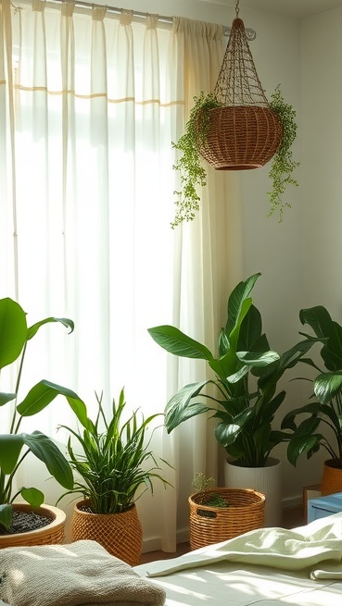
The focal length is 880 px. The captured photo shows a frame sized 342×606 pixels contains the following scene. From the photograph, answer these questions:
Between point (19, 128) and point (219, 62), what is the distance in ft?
4.13

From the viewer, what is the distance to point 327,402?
4433 mm

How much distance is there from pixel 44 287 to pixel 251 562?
181 centimetres

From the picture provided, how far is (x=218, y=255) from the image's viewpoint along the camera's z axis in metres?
4.78

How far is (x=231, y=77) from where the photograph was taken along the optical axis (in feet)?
15.3

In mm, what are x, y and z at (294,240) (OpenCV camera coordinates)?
(734, -375, 5299)

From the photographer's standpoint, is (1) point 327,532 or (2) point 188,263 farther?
(2) point 188,263

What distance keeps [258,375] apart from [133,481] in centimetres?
90

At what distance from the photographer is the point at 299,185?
17.5ft

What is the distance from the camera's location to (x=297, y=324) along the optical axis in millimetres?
5314

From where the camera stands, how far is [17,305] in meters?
3.37

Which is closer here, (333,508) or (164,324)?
(333,508)

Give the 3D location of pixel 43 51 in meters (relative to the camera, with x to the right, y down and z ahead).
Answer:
(-0.60, -1.17, 4.12)

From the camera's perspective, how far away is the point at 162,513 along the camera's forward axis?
455cm

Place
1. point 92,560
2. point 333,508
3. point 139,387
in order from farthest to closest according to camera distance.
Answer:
point 139,387, point 333,508, point 92,560

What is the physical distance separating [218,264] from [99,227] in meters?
0.78

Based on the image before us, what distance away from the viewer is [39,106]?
413 centimetres

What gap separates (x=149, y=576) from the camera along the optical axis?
2.75m

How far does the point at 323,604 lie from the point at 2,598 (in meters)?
0.91

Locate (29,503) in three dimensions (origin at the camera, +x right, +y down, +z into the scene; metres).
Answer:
(-0.57, 0.81, 3.51)

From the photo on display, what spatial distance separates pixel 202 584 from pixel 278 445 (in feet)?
8.59

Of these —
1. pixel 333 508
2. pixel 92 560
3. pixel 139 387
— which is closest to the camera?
pixel 92 560

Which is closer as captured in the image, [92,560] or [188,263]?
[92,560]
